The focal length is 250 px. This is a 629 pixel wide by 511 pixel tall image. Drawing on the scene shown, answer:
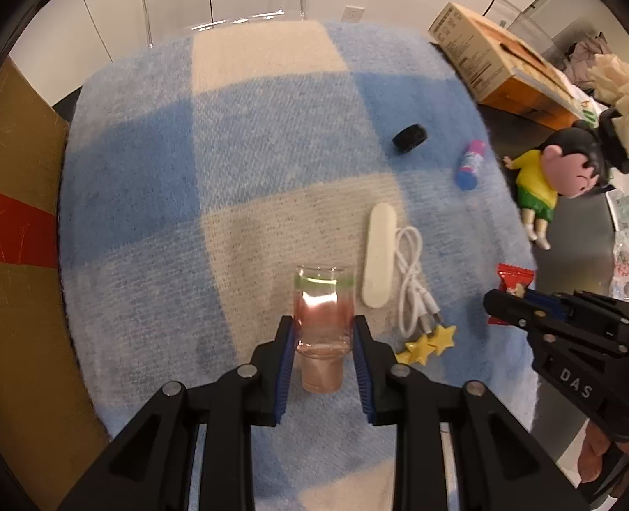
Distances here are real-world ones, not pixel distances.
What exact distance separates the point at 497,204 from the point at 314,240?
0.542 feet

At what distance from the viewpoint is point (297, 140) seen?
150 millimetres

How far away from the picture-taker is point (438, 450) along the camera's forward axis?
41 millimetres

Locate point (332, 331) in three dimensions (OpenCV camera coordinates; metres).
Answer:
(0.008, 0.036, 0.116)

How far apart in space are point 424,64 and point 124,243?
29.9cm

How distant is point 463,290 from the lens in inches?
6.18

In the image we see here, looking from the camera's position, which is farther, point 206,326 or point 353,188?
point 353,188

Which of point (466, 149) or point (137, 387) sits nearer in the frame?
point (137, 387)

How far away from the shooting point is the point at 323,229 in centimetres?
14.6

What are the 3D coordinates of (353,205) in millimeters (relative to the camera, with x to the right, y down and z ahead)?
(24, -31, 151)

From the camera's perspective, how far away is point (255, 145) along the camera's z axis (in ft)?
0.476

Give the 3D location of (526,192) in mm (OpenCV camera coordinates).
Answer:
(205, -62, 176)

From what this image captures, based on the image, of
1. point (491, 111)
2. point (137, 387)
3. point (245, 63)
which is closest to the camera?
point (137, 387)

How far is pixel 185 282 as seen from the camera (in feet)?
0.424

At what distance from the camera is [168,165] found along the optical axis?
0.440 feet

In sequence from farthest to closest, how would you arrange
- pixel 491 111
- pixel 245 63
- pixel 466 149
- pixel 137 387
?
pixel 491 111
pixel 466 149
pixel 245 63
pixel 137 387

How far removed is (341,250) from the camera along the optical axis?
0.480 feet

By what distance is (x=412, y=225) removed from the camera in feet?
0.512

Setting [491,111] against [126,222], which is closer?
[126,222]

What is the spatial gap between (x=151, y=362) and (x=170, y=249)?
70 mm

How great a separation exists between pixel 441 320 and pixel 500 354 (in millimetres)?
88

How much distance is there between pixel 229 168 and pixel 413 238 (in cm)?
12.4

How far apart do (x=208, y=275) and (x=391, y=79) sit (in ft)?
0.681
